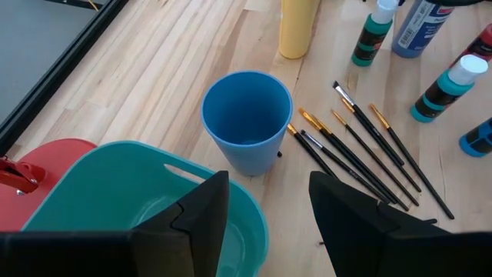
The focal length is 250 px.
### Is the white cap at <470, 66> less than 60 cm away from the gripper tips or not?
Yep

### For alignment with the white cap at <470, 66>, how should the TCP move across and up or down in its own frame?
23.0 cm to the right, then 3.9 cm up

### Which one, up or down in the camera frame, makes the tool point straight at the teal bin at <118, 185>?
Down

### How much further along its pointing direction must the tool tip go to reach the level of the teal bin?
13.9 cm

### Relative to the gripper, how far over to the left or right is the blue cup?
1.2 cm to the left

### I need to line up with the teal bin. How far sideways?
15.1 cm to the left

